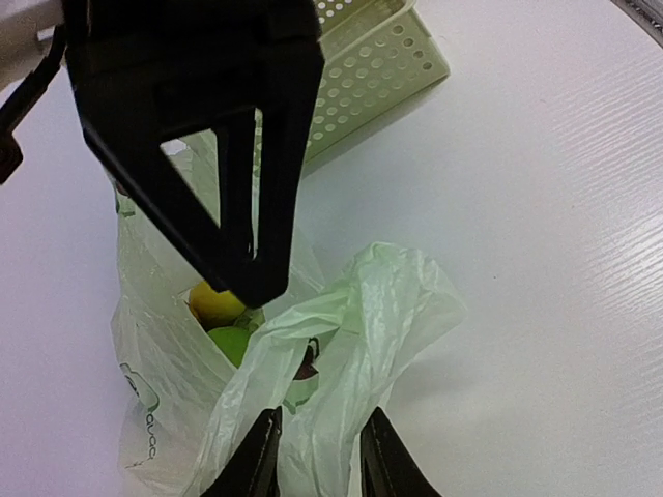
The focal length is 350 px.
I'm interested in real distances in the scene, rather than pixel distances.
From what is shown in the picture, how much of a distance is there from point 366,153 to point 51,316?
49.9 centimetres

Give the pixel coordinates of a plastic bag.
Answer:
[347,331]

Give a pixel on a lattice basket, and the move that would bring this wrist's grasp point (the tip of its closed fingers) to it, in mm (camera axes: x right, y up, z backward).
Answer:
(384, 63), offset (49, 191, -153)

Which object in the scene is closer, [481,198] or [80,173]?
[481,198]

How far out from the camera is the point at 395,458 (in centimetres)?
6.8

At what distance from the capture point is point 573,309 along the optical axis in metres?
0.16

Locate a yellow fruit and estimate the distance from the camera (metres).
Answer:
[214,302], 0.306 metres

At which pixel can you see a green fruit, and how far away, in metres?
(232,342), 0.279 metres

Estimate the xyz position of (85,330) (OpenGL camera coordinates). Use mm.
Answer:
(-367, -137, -453)

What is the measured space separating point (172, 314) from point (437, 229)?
0.21m

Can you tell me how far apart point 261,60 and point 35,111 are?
27.70 inches

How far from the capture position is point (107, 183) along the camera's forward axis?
0.58 metres

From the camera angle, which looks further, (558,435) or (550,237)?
(550,237)

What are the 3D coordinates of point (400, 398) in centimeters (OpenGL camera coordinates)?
(5.3, -10.5, -21.9)

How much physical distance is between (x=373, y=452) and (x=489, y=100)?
0.822 ft

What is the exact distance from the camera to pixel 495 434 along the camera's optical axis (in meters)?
0.17

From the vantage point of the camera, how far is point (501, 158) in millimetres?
216

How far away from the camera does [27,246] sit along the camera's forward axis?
0.42 m

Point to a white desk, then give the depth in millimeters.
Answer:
(539, 207), 190 millimeters

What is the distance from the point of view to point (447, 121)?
25.3 cm

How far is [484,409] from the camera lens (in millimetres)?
180

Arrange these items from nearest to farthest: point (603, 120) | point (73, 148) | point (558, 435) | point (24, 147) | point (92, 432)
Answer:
1. point (558, 435)
2. point (603, 120)
3. point (92, 432)
4. point (24, 147)
5. point (73, 148)
